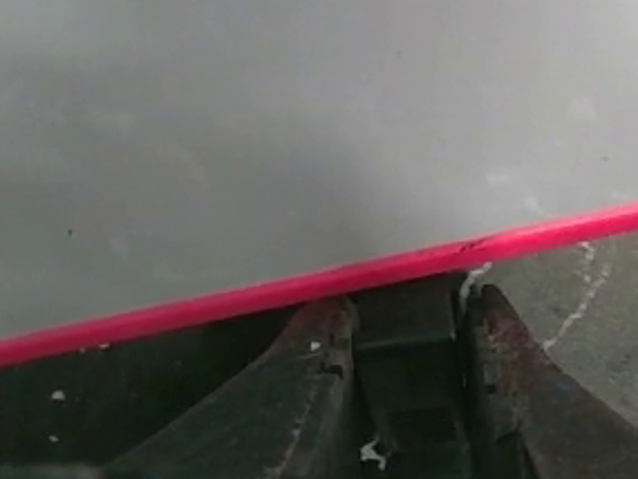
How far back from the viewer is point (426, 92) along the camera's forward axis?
13.7 centimetres

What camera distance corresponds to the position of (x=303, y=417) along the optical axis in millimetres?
104

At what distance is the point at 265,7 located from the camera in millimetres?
135

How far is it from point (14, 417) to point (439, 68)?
86 mm

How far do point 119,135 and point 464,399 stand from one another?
63 millimetres

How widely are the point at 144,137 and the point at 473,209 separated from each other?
0.048m

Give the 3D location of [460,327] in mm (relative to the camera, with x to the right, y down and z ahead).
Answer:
(21, 13, 140)

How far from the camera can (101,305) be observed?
147mm

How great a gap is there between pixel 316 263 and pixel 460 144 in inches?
1.08

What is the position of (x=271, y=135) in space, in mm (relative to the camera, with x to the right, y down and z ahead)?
(-6, -15, 139)

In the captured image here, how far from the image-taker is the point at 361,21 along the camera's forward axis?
13.5cm

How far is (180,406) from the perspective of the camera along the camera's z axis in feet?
0.319

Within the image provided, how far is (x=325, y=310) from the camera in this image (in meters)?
0.141

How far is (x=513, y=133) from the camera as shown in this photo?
0.456 feet

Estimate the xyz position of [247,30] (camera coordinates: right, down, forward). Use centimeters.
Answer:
(-1.0, -2.9, 13.5)

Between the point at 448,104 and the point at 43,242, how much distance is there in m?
0.061

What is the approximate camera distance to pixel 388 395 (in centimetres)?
14.6

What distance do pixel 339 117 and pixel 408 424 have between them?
0.049 meters
